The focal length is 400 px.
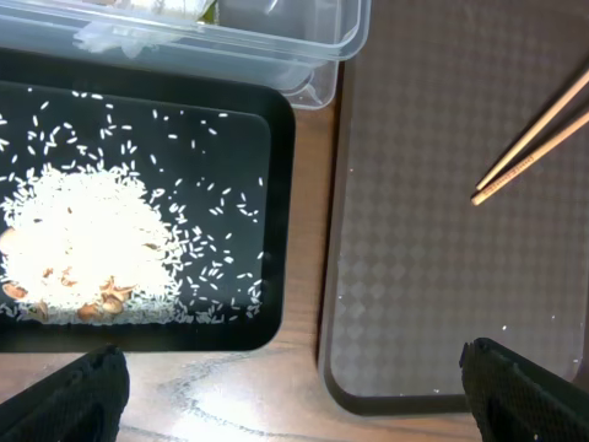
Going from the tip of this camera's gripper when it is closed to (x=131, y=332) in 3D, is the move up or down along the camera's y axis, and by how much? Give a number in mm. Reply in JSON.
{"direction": "down", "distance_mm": 48}

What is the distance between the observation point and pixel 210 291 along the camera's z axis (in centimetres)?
30.9

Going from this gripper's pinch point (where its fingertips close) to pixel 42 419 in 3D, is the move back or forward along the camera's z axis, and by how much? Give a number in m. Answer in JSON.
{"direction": "back", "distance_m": 0.031}

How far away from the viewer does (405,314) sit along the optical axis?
0.35 m

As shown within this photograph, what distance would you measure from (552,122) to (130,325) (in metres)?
0.43

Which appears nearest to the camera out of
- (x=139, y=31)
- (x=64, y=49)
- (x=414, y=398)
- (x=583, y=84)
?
(x=139, y=31)

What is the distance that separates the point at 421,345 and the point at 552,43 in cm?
32.3

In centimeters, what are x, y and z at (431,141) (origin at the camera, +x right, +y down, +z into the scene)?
(12.3, -7.1, 35.8)

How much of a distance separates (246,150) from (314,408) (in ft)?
0.72

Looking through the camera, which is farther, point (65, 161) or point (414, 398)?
point (414, 398)

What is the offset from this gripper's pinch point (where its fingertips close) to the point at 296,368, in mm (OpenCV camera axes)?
(3, 88, 232)

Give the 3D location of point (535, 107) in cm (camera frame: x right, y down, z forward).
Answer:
(23.5, -11.1, 38.8)

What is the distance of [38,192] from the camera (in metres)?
0.28

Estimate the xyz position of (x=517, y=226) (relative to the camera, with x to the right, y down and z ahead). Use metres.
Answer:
(0.214, 0.005, 0.382)

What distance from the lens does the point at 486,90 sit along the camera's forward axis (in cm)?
37.4

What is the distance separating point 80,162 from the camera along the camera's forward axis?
0.936 feet

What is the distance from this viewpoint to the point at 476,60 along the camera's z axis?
0.37 metres

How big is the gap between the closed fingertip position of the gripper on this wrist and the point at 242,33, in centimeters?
18.7

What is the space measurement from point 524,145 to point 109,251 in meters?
0.38

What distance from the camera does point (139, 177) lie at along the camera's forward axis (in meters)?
0.30

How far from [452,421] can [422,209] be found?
0.20m

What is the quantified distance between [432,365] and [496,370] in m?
0.30

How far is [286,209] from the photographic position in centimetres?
30.9

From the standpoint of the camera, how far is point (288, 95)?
1.057 feet

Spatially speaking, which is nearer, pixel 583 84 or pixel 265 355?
pixel 265 355

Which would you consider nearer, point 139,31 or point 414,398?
point 139,31

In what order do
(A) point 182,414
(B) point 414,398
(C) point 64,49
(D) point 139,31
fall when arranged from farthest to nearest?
(B) point 414,398, (A) point 182,414, (C) point 64,49, (D) point 139,31
